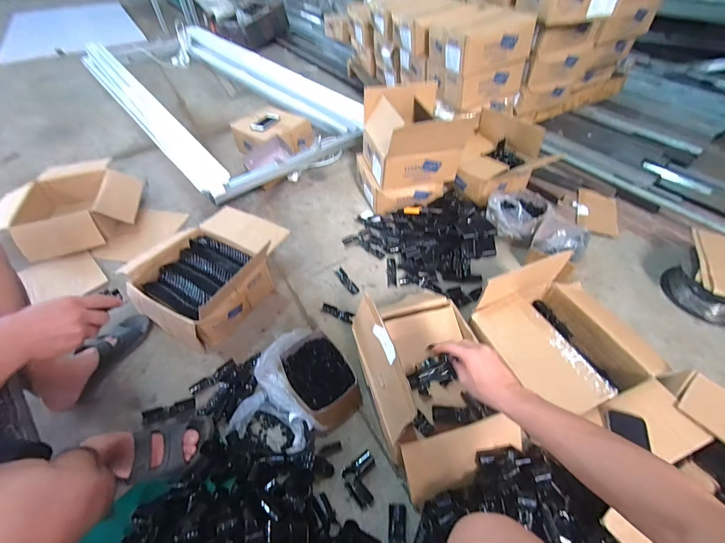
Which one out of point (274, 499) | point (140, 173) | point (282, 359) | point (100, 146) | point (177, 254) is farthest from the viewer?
point (100, 146)

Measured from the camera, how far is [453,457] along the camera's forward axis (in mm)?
704

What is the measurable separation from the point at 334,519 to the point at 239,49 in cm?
272.3

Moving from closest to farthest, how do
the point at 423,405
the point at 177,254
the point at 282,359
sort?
the point at 423,405
the point at 282,359
the point at 177,254

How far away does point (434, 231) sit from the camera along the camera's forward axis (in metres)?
1.213

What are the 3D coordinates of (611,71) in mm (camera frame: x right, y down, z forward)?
(1223, -982, 1644)

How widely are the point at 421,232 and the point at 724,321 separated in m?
0.934

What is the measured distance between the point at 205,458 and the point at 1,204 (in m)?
1.370

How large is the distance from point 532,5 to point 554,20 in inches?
4.87

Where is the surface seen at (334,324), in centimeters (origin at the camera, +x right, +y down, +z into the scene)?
(-8.7, 16.3, 103.5)

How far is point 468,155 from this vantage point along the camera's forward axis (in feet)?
4.654

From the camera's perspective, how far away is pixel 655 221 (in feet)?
4.201

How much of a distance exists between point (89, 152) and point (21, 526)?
200.6 centimetres

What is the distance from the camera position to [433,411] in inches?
29.02

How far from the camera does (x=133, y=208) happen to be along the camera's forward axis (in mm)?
1321

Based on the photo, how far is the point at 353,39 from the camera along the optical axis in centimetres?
200.4

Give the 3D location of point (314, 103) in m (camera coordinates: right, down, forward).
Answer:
(-0.275, -0.958, 1.906)

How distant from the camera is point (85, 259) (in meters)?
1.264

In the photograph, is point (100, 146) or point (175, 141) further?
point (100, 146)

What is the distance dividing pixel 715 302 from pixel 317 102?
1.931 m

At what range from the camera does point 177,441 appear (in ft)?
2.507

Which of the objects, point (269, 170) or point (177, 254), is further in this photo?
point (269, 170)

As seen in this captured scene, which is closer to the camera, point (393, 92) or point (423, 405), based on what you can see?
point (423, 405)
